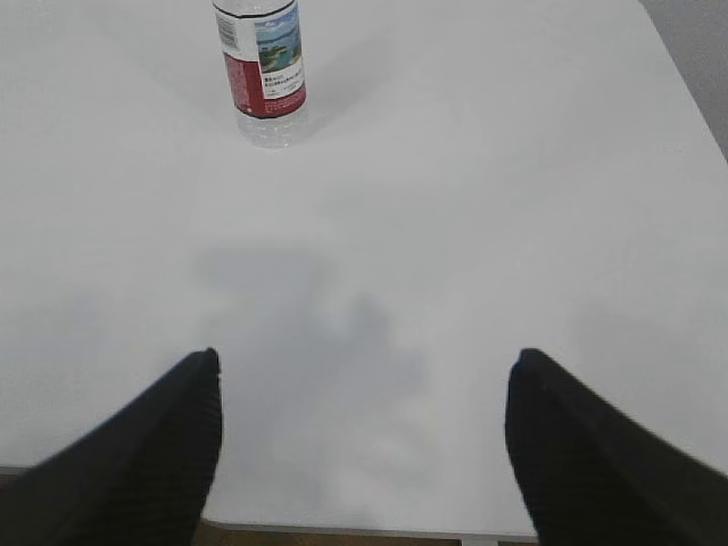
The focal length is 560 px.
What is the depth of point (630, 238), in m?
0.43
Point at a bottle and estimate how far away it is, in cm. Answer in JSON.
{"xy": [263, 68], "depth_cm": 42.1}
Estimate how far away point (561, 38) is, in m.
0.60
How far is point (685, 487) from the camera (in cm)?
7.2
